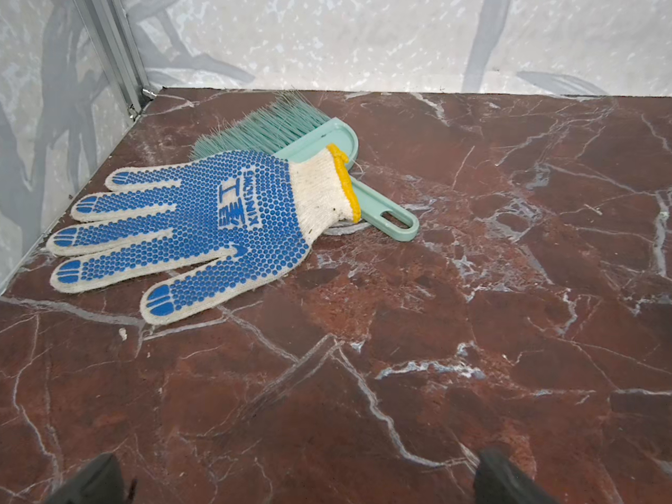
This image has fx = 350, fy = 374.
### So is the point at (346, 223) further from the camera than 100 mm, would you say?
yes

### depth from camera for the point at (113, 388)
The camera is 176 mm from the point at (113, 388).

### Give me the range from the camera to the point at (17, 431).
Somewhere near 159 mm.

### Between the point at (346, 223) and the point at (220, 476), what's the distance?
About 167 mm.

